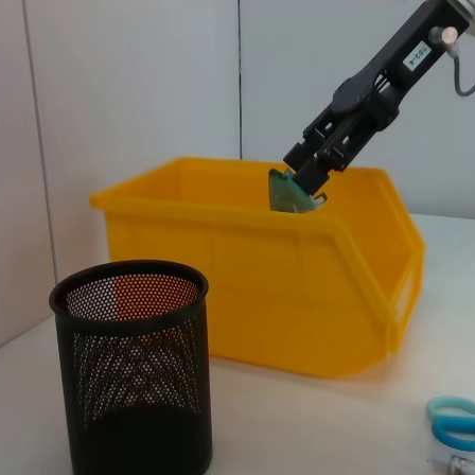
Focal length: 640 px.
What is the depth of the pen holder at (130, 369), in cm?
33.5
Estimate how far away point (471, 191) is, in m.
0.794
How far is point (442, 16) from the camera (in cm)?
41.6
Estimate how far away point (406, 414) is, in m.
0.401
